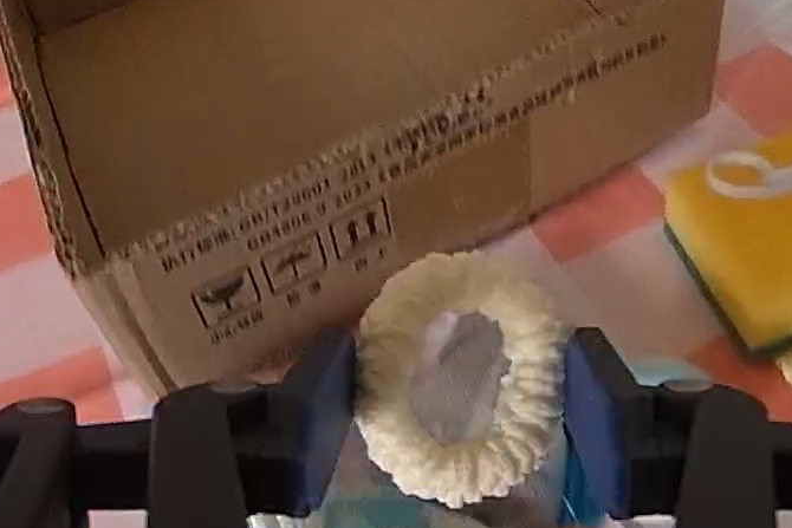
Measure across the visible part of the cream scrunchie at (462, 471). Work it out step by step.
Actual size ≈ 4.6 cm
Opposite edges: (453, 507), (465, 253)
Size in pixels = sqrt((465 - 453)^2 + (507 - 253)^2) = 254 px
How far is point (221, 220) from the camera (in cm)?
24.3
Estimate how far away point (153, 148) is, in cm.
35.8
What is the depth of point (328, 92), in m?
0.377
